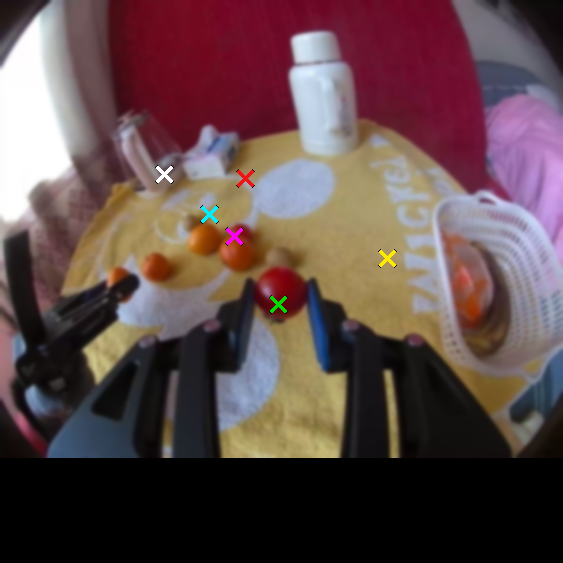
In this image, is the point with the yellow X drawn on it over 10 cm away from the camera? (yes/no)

Yes.

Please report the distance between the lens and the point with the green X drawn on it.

10.9 cm.

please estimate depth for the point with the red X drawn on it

39.4 cm.

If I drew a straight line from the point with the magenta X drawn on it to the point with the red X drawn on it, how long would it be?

18.6 cm.

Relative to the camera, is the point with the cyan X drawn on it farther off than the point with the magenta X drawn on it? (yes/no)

Yes.

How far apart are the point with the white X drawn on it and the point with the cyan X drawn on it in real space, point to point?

20.0 cm.

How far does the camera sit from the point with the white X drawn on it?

42.3 cm.

